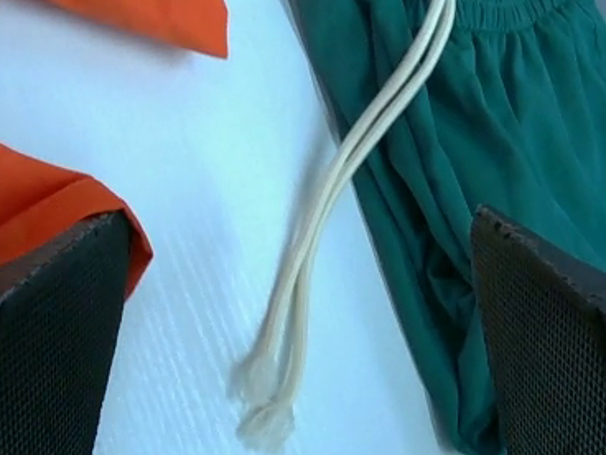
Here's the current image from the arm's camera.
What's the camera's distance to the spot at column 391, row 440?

27.7 centimetres

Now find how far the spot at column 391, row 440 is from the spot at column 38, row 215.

17.6 centimetres

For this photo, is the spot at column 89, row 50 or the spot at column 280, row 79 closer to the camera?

the spot at column 89, row 50

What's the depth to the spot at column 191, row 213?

23.3 centimetres

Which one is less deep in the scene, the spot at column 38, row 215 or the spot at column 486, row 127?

the spot at column 38, row 215

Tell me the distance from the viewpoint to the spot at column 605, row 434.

8.7 centimetres

